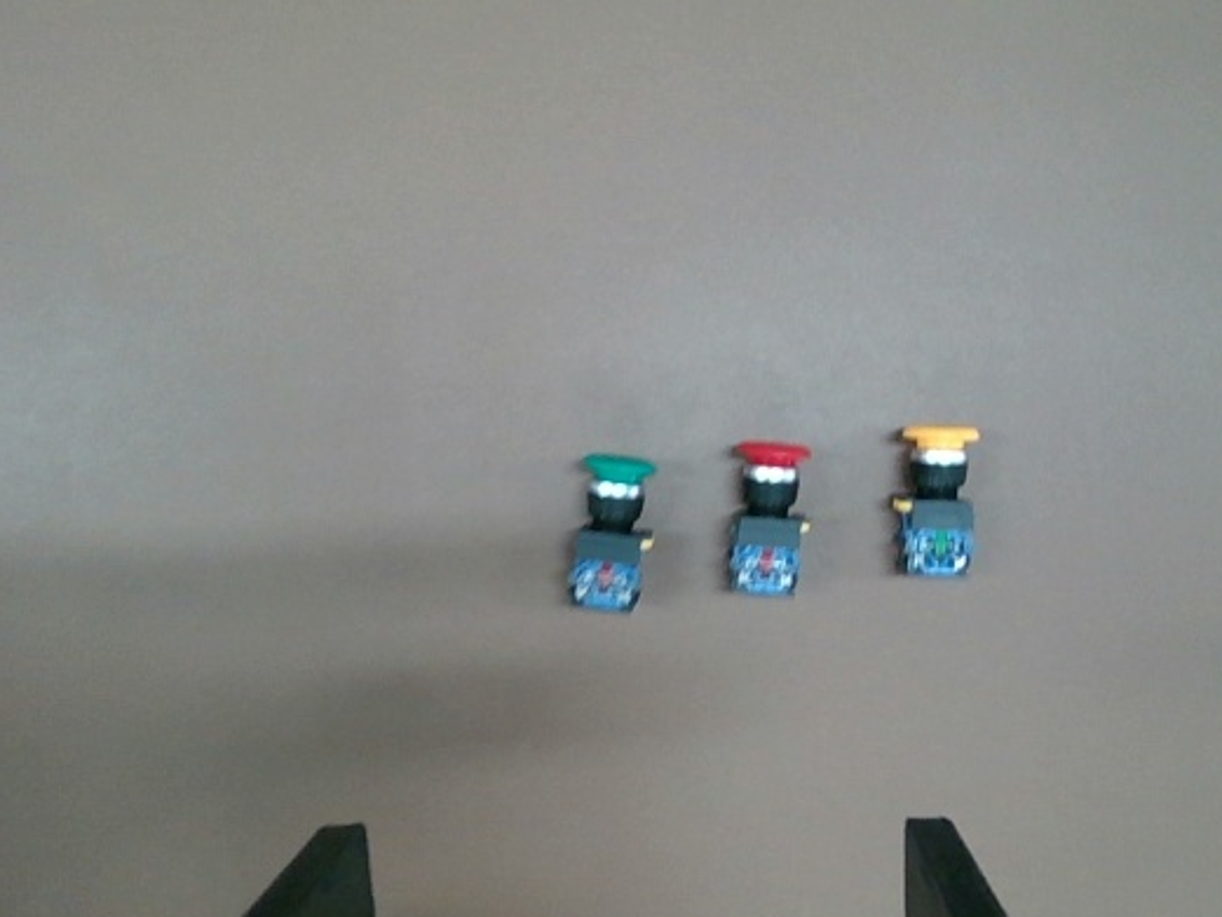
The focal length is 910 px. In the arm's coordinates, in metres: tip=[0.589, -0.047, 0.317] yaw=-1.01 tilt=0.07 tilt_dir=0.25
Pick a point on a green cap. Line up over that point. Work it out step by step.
Green cap: at (611, 467)
Going straight down, the gripper lands at: (658, 588)
Gap right in the picture ≈ -0.023 m
Gap up in the picture ≈ 0.065 m
Picture right, in the arm's axes = (cos(yaw), sin(yaw)) = (cos(-1.01), sin(-1.01)) = (0.532, -0.847)
Picture up, in the arm's axes = (-sin(yaw), cos(yaw)) = (0.847, 0.532)
Move = gap right · picture right + gap up · picture up = -0.023 · (0.532, -0.847) + 0.065 · (0.847, 0.532) = (0.043, 0.054) m
Target = tip + move = (0.589, -0.047) + (0.043, 0.054) = (0.632, 0.007) m
Distance to move = √(0.043² + 0.054²) = 0.069 m
Lined up before the move (within 0.02 m)? 0.069 ≥ 0.02, so no
